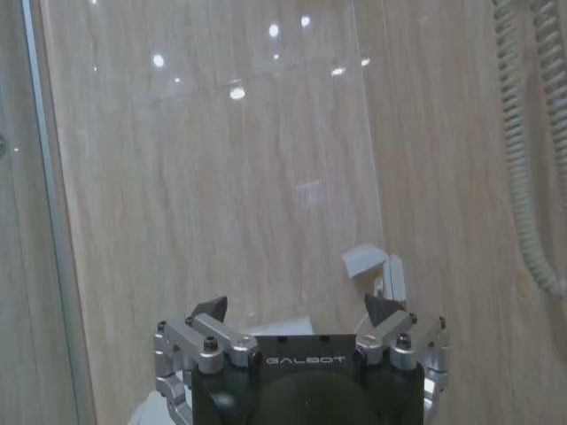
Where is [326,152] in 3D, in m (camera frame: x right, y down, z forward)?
(0.115, -0.137, 0.830)

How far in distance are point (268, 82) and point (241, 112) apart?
10.4 cm

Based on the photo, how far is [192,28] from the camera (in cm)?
84.2

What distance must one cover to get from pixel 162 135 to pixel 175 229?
0.212m

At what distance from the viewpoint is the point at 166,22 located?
0.844 metres

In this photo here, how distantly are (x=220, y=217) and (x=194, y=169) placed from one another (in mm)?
131

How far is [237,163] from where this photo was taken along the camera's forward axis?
841 millimetres

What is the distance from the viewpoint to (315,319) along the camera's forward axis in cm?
83.5

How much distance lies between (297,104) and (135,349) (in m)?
0.721

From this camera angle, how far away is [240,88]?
0.840m

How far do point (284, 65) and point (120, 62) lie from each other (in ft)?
1.611

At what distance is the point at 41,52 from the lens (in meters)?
0.845

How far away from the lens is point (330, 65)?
0.832 metres

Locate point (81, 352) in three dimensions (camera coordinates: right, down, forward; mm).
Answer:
(-613, 306, 846)

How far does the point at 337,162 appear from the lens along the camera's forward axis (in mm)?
828

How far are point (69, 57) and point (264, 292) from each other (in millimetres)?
782

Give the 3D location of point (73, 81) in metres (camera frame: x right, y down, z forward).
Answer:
(-0.637, -0.300, 0.848)

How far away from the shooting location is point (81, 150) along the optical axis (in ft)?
2.787
